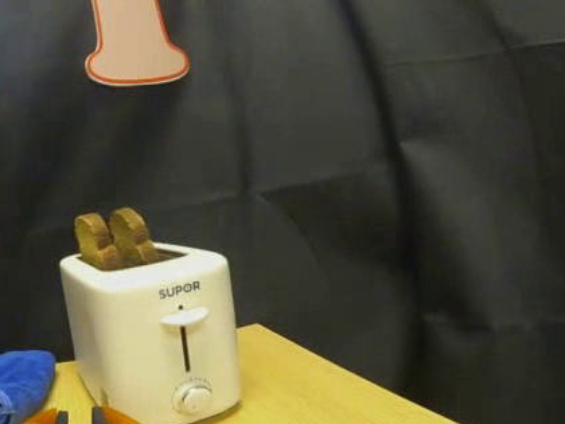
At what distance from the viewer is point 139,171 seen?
0.548 m

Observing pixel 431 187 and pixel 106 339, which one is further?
pixel 431 187

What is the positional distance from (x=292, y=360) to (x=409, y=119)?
0.379 meters

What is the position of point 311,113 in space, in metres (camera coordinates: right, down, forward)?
(0.052, -0.160, 0.627)

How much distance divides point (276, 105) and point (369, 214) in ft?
0.733

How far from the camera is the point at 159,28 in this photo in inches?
22.68

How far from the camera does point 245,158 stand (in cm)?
63.7

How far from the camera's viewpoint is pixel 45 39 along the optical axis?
470 millimetres

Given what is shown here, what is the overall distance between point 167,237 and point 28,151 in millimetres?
230

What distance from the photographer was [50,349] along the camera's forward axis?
0.473 metres

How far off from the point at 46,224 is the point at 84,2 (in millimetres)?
376

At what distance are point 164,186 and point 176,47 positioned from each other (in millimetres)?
243

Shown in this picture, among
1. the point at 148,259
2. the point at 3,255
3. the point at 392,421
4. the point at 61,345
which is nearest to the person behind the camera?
the point at 392,421

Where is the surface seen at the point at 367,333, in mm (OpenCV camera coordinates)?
(143, 195, 621)

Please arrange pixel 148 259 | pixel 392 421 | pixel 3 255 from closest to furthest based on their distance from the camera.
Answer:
pixel 392 421 → pixel 148 259 → pixel 3 255

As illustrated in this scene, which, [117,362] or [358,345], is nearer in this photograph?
[117,362]

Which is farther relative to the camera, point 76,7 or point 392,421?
point 76,7

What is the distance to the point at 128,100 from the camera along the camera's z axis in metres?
0.541

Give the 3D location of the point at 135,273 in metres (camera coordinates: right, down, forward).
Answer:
(-0.115, 0.056, 0.319)

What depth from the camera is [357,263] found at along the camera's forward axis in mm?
626

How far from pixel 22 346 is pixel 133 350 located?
0.896 ft

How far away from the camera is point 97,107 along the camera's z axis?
1.687 ft

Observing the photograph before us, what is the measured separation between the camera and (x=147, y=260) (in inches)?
15.25
